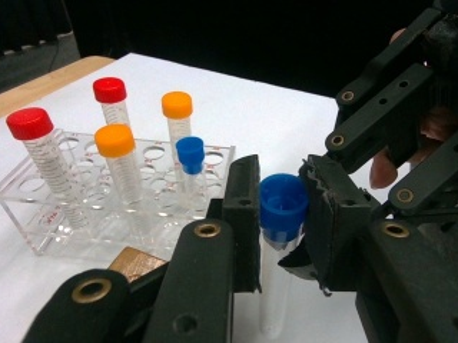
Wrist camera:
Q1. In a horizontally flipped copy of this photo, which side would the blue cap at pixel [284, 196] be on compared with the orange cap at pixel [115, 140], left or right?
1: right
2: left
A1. 2: left

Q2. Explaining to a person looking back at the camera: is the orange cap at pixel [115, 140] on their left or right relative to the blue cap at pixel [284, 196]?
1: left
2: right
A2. 2: right

